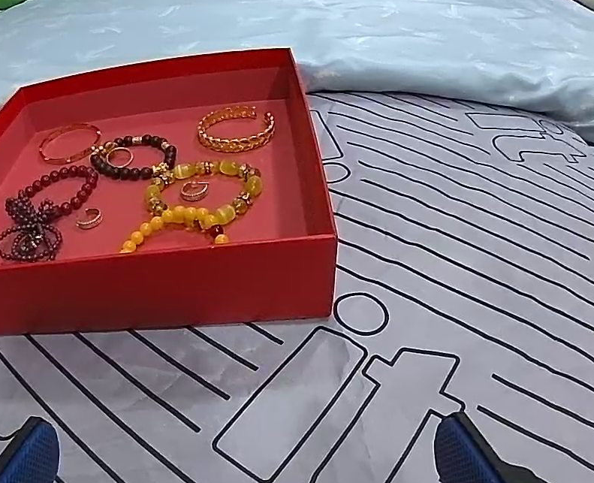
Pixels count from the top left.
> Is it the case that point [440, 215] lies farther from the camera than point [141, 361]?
Yes
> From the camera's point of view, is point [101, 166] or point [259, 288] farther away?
In terms of distance to the camera, between point [259, 288] and point [101, 166] the larger belongs to point [101, 166].
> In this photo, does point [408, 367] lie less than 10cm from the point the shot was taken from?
No
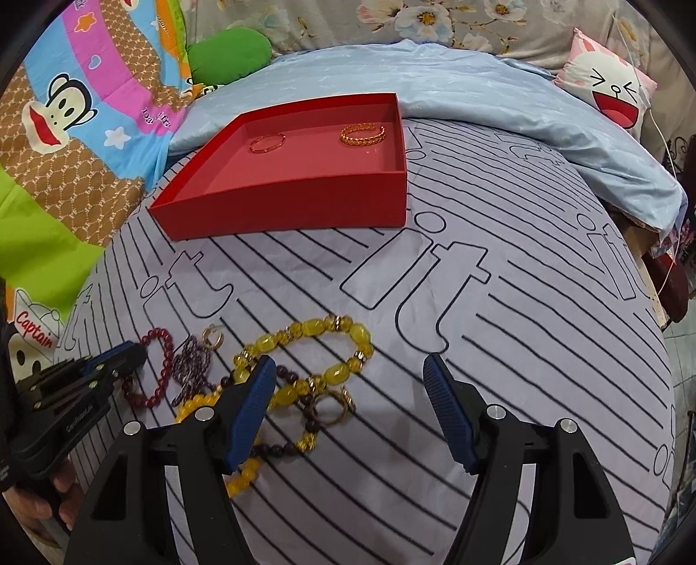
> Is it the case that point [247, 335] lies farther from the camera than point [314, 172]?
No
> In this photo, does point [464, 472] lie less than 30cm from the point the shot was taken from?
Yes
